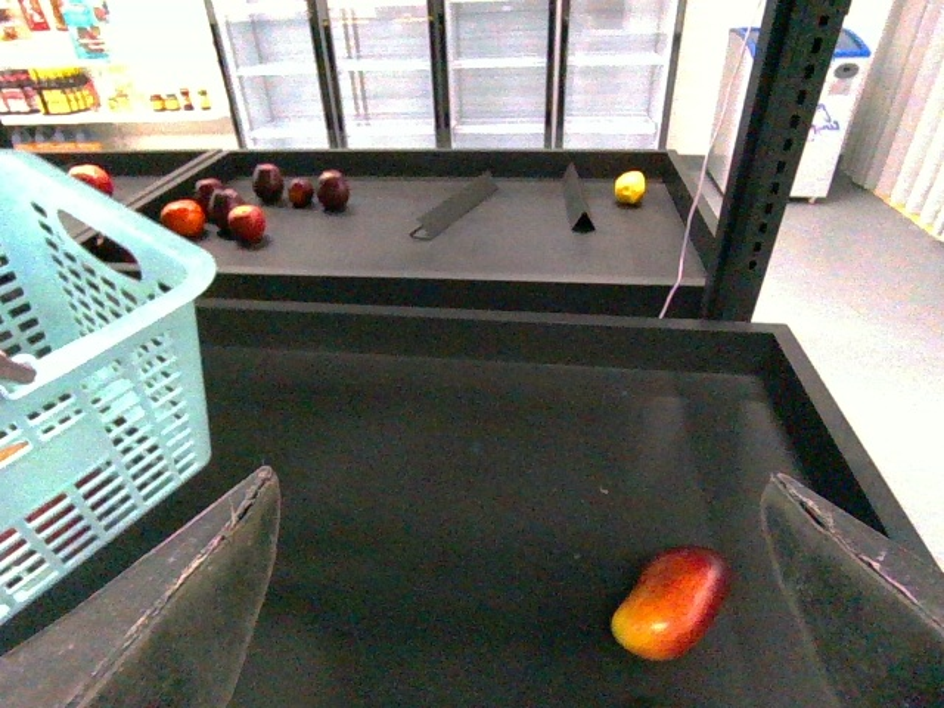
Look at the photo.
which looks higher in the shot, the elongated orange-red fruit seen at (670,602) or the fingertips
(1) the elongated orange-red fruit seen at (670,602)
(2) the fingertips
(2)
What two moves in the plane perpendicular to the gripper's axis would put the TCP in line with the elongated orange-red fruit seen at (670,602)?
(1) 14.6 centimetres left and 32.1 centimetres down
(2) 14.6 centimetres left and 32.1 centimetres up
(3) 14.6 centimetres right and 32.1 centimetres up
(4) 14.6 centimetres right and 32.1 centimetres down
(4)
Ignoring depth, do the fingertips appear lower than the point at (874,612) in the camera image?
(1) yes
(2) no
(2)
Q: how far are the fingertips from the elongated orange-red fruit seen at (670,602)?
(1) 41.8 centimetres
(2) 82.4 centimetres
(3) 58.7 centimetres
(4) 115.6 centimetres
(1)
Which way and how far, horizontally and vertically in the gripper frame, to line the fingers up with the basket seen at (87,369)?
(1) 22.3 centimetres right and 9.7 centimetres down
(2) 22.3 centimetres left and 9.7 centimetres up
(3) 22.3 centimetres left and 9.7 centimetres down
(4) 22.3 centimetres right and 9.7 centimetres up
(3)
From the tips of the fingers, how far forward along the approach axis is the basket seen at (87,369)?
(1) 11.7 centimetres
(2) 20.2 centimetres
(2)
